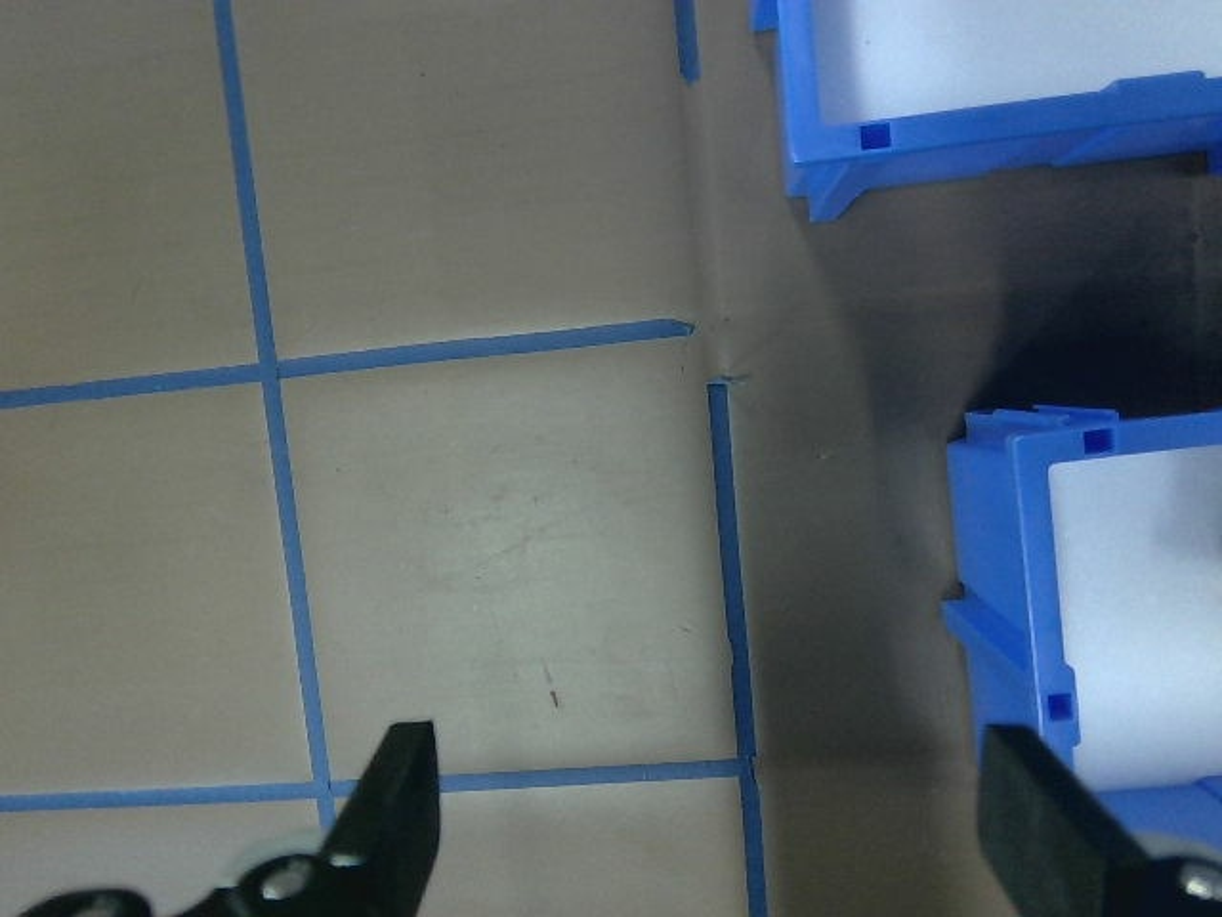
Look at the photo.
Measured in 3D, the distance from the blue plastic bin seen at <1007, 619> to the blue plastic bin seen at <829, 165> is 20.9 cm.
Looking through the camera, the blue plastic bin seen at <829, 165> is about 31.9 cm away.
